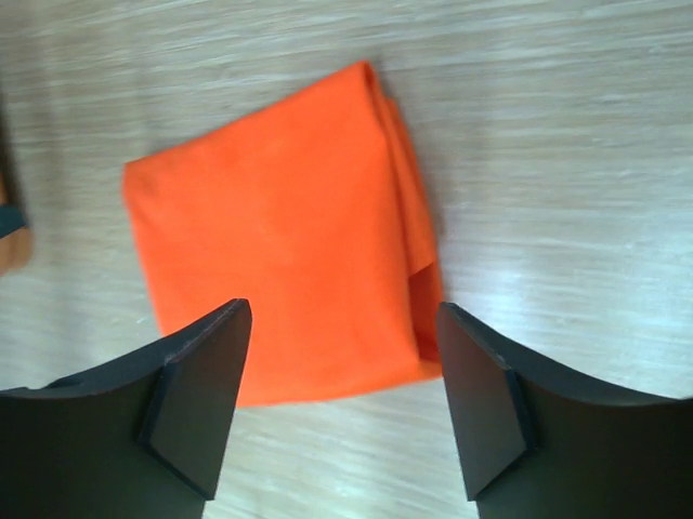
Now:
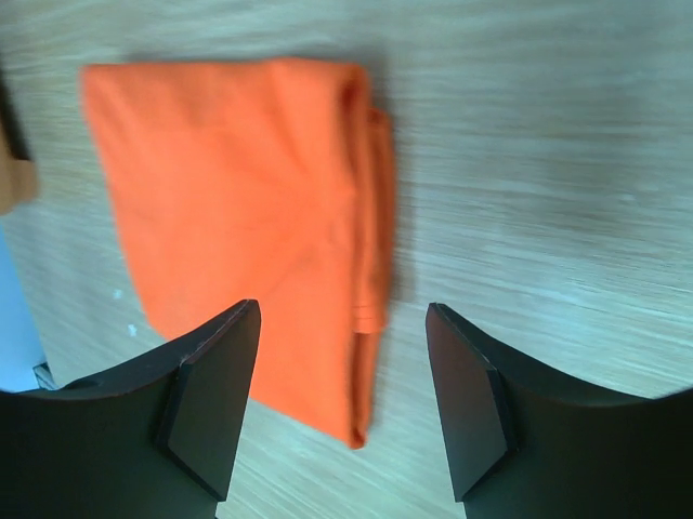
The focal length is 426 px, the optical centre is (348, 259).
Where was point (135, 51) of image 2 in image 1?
[195, 132]
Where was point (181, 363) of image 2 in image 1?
on the gripper
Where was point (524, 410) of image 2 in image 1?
on the gripper
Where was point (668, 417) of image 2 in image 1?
on the gripper
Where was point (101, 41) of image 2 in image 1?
[153, 123]
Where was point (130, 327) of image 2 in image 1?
hidden
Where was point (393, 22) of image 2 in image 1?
[457, 125]
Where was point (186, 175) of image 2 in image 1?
[261, 238]
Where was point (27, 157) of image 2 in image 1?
[24, 223]
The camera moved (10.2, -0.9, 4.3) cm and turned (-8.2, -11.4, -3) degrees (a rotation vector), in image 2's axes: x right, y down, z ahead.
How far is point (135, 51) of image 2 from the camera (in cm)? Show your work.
In image 1: (195, 132)
Lens distortion: small
With the camera's turn undone = (195, 132) rotated by (8.2, 11.4, 3) degrees = (288, 64)
Shift in x = 288 − 135 = 153 px
Pixels from centre = 288 − 348 = -60 px
Depth = (focal length × move right − pixels from centre × move ahead) / shift = (426 × 10.2 − (-60) × 4.3) / 153 = (4345.2 − (-258)) / 153 = 4603.2 / 153 = 30.1 cm
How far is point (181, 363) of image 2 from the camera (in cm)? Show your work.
In image 1: it moves with the camera, so can't triangulate
Depth ≈ 8.6 cm
